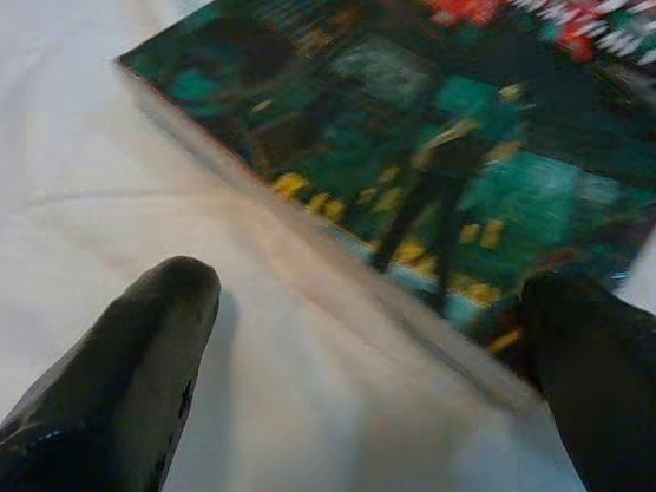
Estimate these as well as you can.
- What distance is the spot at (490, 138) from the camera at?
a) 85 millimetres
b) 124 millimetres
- b
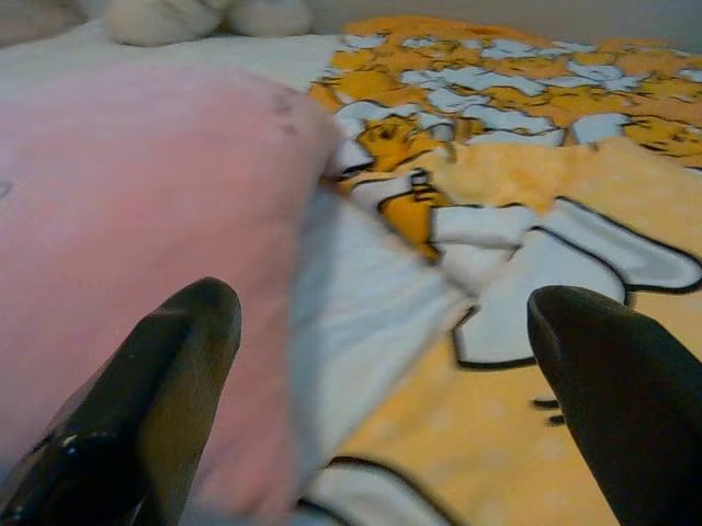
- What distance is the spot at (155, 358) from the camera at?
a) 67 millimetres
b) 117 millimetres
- a
